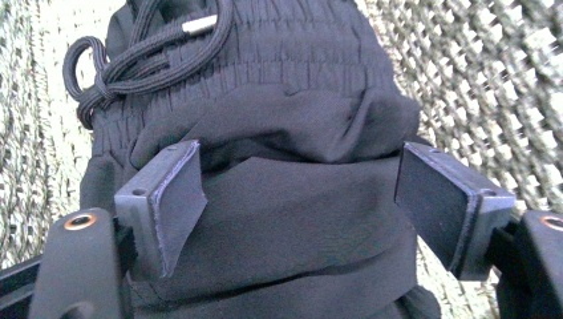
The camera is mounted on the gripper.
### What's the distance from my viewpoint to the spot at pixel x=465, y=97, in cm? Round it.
16 cm

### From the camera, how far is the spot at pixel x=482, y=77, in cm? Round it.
15 cm

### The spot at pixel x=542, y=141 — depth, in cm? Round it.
13 cm

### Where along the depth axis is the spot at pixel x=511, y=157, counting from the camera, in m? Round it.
0.14 m

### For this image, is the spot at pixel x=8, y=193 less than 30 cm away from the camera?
Yes

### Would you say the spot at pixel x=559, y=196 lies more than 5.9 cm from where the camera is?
Yes

